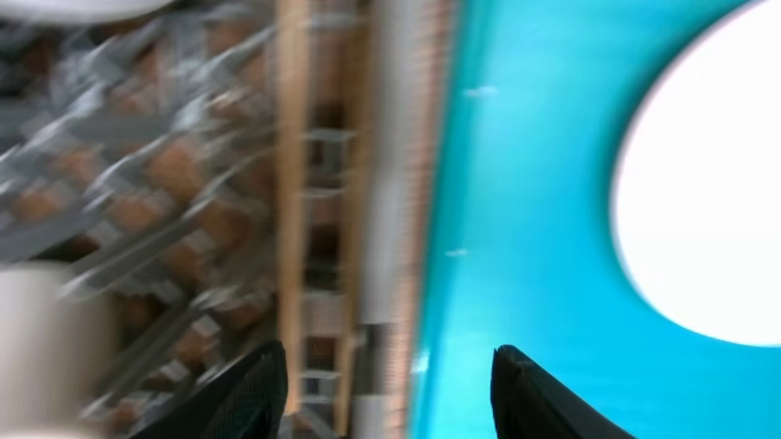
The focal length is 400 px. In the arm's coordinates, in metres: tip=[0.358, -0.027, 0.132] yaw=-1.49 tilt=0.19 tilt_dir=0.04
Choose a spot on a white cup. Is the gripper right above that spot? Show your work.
White cup: at (57, 329)
Going straight down, the gripper lands at: (388, 219)
Offset right in the image ≈ -0.145 m
Offset up in the image ≈ -0.036 m
Image right, in the arm's axes = (cos(yaw), sin(yaw)) = (cos(-1.49), sin(-1.49)) = (0.081, -0.997)
Image up, in the arm's axes = (-sin(yaw), cos(yaw)) = (0.997, 0.081)
Move = offset right * image right + offset up * image up = -0.145 * (0.081, -0.997) + (-0.036) * (0.997, 0.081) = (-0.048, 0.142) m
New position = tip + move = (0.358, -0.027) + (-0.048, 0.142) = (0.310, 0.115) m
Length of the move = sqrt((-0.048)^2 + 0.142^2) = 0.150 m
Lined up (within 0.02 m)? 0.150 >= 0.02, so no
